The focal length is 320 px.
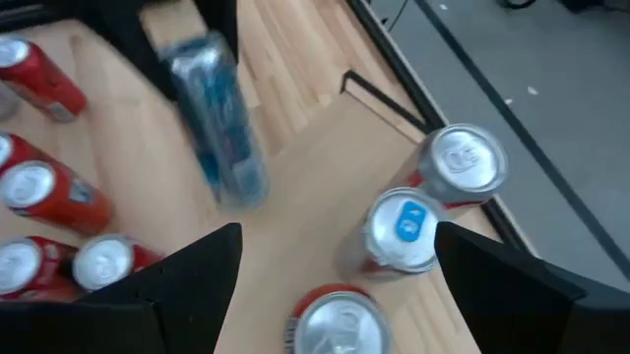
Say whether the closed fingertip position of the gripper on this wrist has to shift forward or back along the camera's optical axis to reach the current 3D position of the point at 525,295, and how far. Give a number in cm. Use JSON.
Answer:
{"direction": "back", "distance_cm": 4.1}

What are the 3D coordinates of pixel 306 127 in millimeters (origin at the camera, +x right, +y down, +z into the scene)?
(-6, -60, 366)

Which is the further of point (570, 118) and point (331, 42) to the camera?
point (570, 118)

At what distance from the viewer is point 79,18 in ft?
0.585

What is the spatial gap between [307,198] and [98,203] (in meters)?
0.293

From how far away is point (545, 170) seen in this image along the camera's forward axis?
154.1cm

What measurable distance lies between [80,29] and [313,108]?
1.501ft

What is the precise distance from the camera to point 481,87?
5.639 ft

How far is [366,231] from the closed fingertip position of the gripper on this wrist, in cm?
8.5

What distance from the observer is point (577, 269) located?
136.7 centimetres

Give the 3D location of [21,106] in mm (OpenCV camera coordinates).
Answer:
(-470, -117, 509)

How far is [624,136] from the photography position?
1.663 meters

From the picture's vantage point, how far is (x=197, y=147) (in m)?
0.240

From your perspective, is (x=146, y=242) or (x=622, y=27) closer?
(x=146, y=242)

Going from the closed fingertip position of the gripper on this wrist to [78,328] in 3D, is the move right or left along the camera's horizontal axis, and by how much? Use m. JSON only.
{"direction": "left", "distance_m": 0.042}

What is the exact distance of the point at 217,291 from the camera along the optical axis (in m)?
0.085

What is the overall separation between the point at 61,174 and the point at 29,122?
0.771 feet

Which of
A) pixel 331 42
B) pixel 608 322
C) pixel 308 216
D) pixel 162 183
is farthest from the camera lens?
pixel 331 42

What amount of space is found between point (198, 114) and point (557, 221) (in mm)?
1734

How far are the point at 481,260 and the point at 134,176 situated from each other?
507 millimetres

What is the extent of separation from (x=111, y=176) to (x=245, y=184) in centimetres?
32.9

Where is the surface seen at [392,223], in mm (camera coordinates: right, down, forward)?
(48, 26, 190)

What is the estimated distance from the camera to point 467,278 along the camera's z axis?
0.088 meters

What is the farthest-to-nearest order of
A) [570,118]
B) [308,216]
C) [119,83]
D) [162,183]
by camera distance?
[570,118], [119,83], [162,183], [308,216]

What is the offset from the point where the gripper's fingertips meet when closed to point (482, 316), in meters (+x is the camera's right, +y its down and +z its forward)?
(0.034, 0.017, -0.027)

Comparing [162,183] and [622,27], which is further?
[622,27]

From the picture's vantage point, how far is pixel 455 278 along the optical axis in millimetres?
95
